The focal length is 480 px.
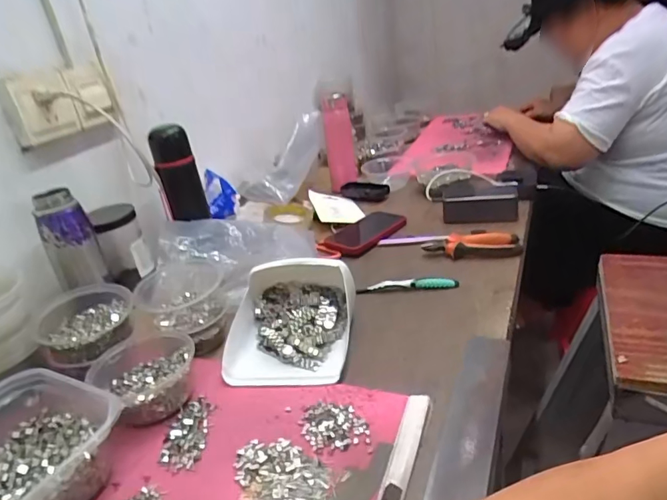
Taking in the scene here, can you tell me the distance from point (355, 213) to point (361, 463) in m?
0.62

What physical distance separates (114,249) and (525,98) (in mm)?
1257

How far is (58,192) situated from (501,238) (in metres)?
0.66

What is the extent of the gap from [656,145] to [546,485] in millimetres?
932

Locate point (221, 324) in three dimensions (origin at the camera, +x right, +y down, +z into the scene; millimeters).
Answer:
(-148, 99, 636)

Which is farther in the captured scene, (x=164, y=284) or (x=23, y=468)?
(x=164, y=284)

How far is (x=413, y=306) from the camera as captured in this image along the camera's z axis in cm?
68.0

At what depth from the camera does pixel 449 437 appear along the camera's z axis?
462 millimetres

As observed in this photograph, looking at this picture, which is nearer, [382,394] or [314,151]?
[382,394]

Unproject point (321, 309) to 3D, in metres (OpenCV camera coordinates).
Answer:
(-0.016, 0.079, 0.633)

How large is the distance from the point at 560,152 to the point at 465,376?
68.9 centimetres

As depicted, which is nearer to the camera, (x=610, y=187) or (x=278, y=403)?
(x=278, y=403)

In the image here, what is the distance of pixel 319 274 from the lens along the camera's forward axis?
0.67 metres

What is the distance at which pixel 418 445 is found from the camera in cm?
45.1

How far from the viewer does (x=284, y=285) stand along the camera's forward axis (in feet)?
2.21

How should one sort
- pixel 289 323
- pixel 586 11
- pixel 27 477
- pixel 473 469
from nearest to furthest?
pixel 473 469, pixel 27 477, pixel 289 323, pixel 586 11

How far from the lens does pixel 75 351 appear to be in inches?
22.12

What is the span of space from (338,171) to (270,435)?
0.90 metres

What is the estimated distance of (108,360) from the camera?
574mm

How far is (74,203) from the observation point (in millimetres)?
655

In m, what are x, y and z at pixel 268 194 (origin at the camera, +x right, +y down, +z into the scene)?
(-0.137, -0.117, 1.010)

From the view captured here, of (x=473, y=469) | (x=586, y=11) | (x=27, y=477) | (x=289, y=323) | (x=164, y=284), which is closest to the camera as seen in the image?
(x=473, y=469)

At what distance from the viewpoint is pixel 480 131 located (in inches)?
53.56
